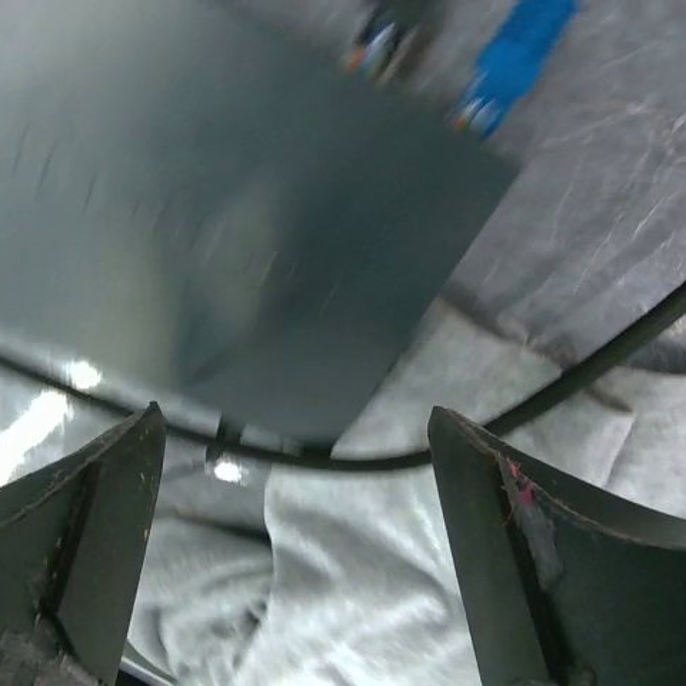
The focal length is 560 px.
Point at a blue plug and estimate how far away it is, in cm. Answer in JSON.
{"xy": [510, 65], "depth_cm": 12.3}
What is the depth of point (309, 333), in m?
0.153
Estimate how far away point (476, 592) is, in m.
0.113
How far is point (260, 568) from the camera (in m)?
0.214
